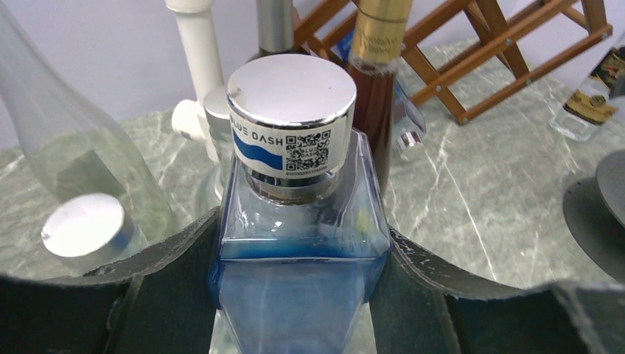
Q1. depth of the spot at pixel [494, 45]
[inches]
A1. Around 16.9 inches.

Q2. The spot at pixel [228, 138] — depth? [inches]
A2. Somewhere near 7.8 inches.

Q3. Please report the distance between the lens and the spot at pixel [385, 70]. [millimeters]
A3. The depth is 195 millimeters.

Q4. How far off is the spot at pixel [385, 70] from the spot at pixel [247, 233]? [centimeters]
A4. Best guess: 14.1 centimeters.

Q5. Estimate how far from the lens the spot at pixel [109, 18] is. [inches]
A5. Around 16.5 inches.

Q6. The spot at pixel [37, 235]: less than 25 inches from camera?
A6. Yes

